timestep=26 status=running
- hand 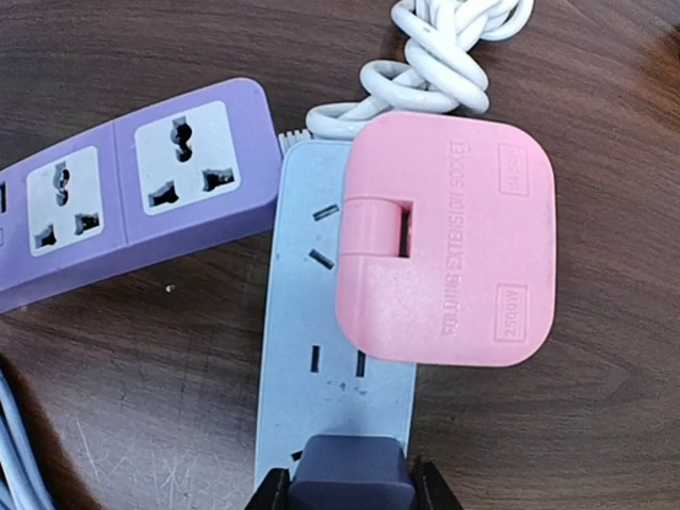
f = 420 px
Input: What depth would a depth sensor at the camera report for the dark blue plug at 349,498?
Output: 0.077 meters
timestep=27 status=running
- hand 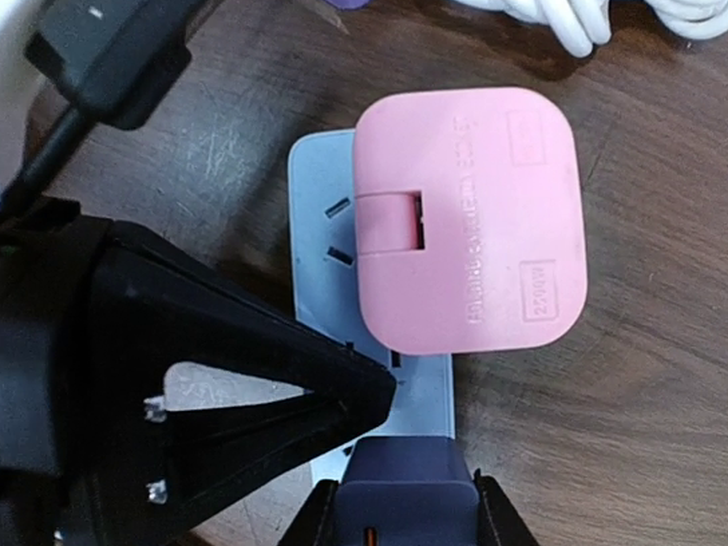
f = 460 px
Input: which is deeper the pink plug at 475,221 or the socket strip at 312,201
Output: The socket strip
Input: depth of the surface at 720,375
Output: 0.130 meters
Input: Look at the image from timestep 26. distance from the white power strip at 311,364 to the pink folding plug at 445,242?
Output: 0.049 meters
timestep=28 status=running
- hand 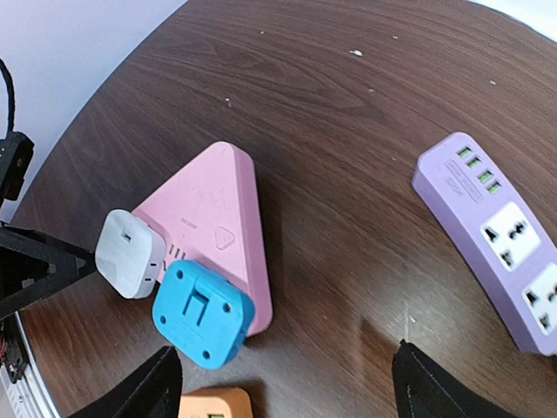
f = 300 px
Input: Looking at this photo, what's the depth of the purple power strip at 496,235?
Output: 0.149 meters
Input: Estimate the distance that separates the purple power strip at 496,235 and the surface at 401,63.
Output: 0.187 meters
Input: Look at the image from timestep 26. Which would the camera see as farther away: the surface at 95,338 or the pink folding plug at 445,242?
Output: The surface at 95,338
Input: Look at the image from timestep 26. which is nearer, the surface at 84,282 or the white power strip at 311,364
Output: The white power strip at 311,364
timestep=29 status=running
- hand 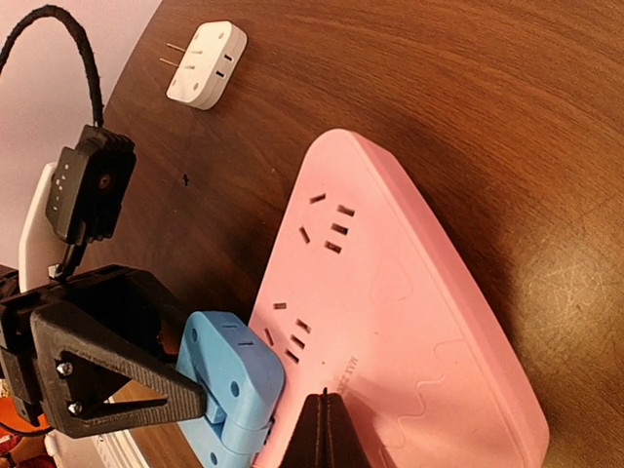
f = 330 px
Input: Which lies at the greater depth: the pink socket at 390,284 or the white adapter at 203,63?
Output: The white adapter
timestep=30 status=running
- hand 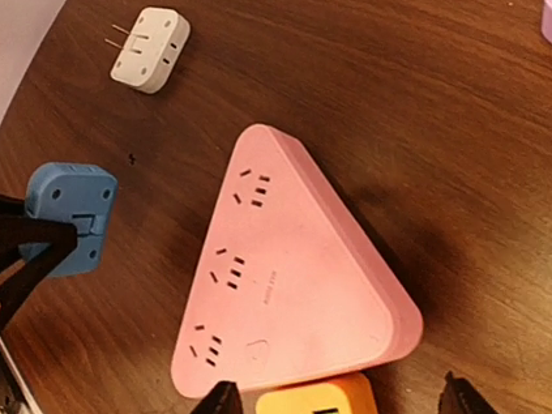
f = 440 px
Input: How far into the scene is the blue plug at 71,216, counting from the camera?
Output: 0.232 meters
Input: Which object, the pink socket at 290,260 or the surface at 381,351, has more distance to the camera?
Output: The pink socket at 290,260
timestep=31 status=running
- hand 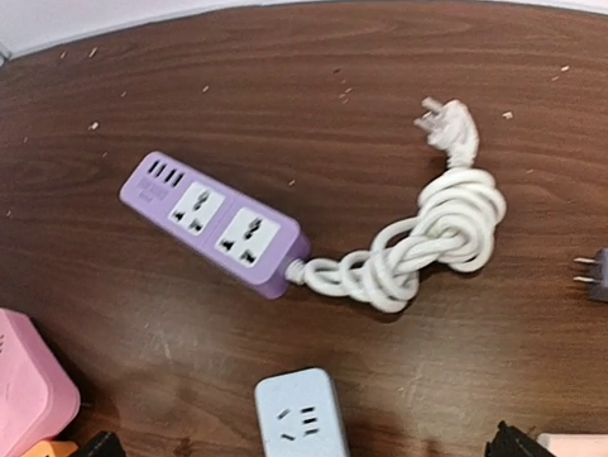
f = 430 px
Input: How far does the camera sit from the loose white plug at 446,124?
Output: 0.270 meters
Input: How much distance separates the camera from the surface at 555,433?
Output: 0.208 meters
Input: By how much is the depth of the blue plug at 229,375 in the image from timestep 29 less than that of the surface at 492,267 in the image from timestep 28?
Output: 0.037 meters
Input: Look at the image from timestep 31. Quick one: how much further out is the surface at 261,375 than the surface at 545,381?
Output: 0.046 meters
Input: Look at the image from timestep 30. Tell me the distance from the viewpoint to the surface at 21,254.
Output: 0.221 meters
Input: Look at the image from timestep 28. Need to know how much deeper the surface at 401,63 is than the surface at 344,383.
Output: 0.075 meters
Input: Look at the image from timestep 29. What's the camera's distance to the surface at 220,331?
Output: 0.116 meters
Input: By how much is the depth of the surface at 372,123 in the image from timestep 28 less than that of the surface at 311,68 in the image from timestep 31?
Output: 0.149 meters
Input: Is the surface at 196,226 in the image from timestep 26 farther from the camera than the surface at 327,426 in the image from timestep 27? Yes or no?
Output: Yes
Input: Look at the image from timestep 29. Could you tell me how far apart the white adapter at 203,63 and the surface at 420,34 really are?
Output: 0.144 meters
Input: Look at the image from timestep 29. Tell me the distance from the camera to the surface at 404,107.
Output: 0.136 meters
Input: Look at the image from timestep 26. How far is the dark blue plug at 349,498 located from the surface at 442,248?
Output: 0.061 meters
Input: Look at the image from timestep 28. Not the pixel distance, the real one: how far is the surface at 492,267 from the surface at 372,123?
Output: 0.148 meters
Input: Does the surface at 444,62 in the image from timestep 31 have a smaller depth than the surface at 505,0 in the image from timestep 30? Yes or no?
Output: No
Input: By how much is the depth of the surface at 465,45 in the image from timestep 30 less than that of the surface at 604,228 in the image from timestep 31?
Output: 0.042 meters
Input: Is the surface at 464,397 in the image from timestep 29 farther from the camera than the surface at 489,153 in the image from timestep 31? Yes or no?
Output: No
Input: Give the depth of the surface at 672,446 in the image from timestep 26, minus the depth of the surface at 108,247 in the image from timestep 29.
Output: -0.139 meters
